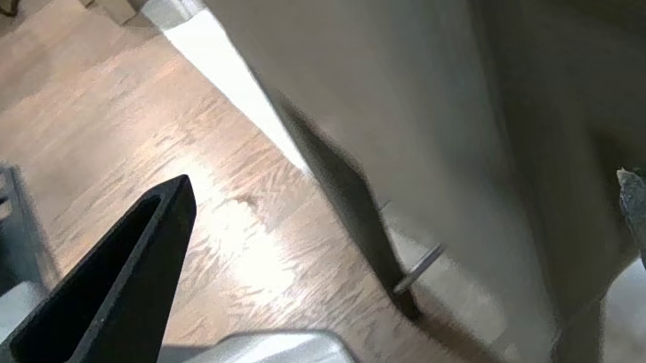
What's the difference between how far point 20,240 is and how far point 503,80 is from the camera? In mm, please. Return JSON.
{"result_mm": 463}
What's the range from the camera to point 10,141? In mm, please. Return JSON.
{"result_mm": 1788}
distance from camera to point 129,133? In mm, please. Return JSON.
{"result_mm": 1524}
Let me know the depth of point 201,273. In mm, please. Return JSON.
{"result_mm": 1110}
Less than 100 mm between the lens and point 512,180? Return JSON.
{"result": false}
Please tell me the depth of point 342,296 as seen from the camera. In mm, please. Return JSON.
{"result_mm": 948}
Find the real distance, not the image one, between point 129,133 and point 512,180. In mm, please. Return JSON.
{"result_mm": 1453}
